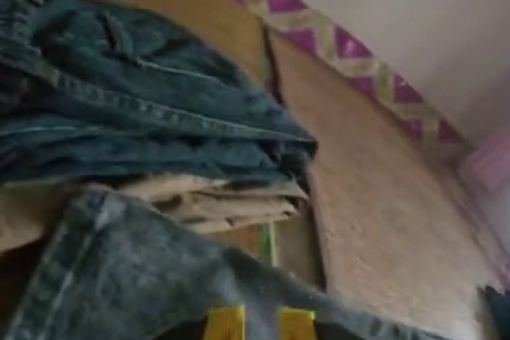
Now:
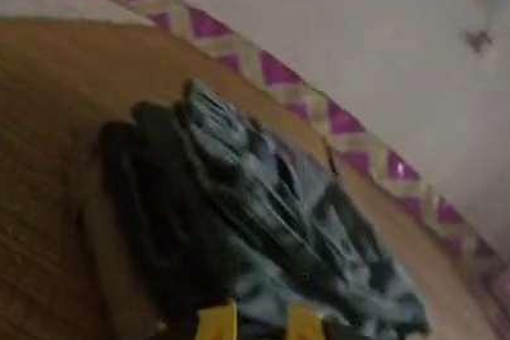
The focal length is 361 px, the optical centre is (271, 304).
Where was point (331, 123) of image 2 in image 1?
[269, 2]
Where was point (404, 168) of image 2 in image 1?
[354, 45]
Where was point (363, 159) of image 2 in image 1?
[307, 37]
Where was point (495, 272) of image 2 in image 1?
[460, 156]
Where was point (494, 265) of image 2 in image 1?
[458, 149]
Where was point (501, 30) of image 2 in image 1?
out of view
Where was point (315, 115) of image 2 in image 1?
out of view
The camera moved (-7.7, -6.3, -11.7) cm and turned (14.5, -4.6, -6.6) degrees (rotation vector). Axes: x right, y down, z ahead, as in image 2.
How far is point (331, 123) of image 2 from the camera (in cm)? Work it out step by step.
Same point in image 1: (269, 2)
Lens distortion: too large to triangulate
Depth by eye ≈ 188.1 cm
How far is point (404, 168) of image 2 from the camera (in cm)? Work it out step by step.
Same point in image 1: (354, 45)
Lens distortion: too large to triangulate
Depth by eye ≈ 202.8 cm
